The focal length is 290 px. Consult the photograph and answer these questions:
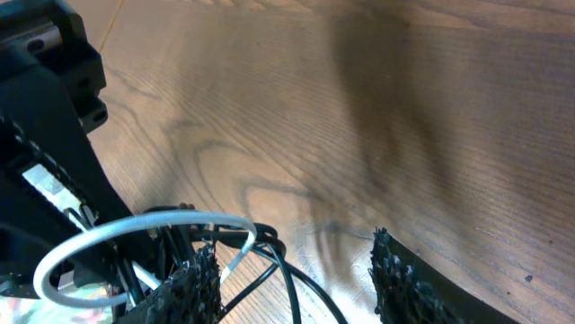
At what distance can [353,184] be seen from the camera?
25.8 cm

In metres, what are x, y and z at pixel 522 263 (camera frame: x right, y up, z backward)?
(0.147, -0.064, -0.179)

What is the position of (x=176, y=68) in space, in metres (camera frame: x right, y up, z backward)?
(-0.186, 0.157, -0.499)

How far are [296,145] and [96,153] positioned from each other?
20.34 inches

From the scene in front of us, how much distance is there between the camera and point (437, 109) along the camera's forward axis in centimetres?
23.1

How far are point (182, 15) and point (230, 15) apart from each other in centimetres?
14.8

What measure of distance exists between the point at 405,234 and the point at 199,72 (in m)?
0.376

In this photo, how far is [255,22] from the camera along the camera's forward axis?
399 millimetres

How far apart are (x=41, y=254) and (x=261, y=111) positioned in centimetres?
26.9

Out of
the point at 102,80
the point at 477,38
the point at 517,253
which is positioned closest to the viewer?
the point at 102,80

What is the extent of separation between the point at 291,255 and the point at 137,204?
30.9 cm

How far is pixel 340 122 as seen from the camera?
0.281 m

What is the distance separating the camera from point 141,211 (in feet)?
1.499

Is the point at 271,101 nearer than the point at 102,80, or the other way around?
the point at 102,80

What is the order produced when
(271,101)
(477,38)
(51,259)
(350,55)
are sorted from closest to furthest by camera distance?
(51,259) → (477,38) → (350,55) → (271,101)

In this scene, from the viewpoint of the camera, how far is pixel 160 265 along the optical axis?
118mm

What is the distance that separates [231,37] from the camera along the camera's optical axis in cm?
42.4

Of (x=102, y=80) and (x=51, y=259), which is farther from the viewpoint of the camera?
(x=102, y=80)

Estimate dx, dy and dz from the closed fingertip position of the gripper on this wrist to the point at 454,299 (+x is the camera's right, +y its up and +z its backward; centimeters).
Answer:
(3.5, 0.7, 3.6)

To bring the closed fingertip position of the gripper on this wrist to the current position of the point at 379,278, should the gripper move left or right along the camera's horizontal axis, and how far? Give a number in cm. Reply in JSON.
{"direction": "right", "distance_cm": 2.4}

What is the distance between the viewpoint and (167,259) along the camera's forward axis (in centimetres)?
12.0

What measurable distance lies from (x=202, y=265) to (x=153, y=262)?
0.144ft

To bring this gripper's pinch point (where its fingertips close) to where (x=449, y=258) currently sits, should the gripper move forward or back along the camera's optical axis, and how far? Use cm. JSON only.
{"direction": "forward", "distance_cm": 10.7}

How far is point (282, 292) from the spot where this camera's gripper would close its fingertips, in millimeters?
200

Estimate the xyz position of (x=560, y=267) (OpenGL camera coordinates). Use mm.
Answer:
(161, -62, -169)

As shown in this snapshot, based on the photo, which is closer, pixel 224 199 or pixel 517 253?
pixel 517 253

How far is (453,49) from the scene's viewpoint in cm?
23.4
